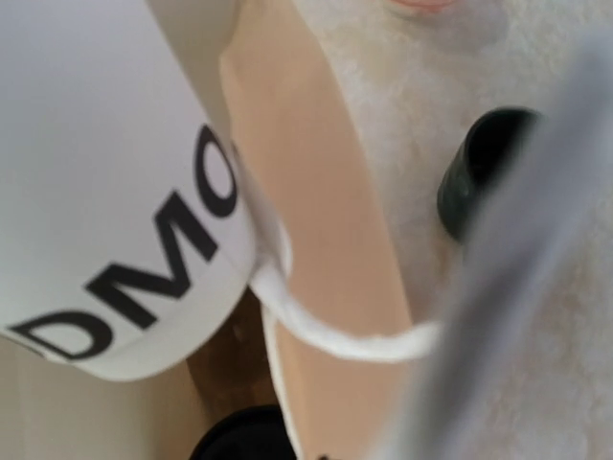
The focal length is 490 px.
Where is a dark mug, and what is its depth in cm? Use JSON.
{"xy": [490, 146], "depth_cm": 36.1}
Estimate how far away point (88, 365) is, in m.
0.094
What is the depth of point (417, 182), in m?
0.395
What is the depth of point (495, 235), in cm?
37.1
